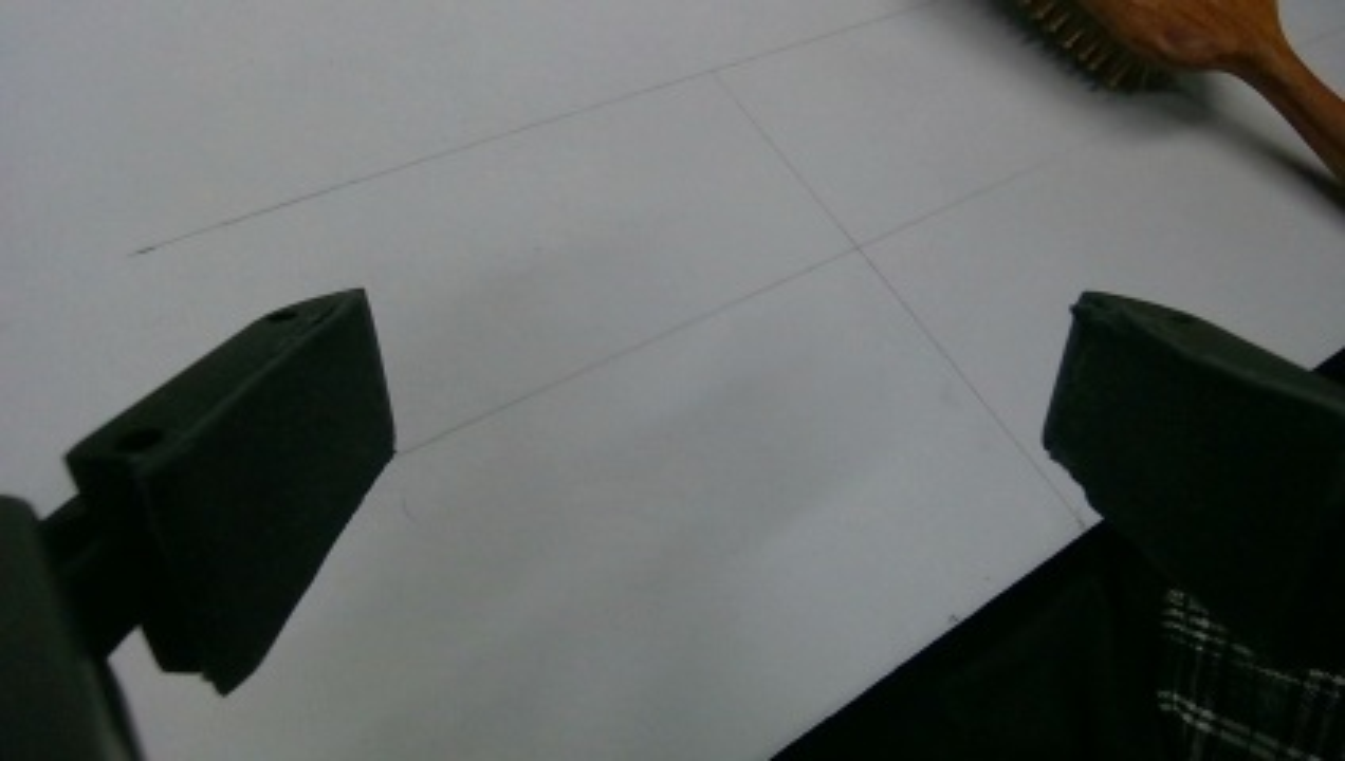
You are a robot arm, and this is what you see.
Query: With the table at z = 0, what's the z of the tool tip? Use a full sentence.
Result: The fingertips are 8.2 cm off the table.
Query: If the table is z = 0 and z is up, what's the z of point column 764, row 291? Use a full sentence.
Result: Measured up from the table, point column 764, row 291 is at 0.0 cm.
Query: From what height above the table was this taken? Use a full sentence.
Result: The camera is 17.4 cm above the table.
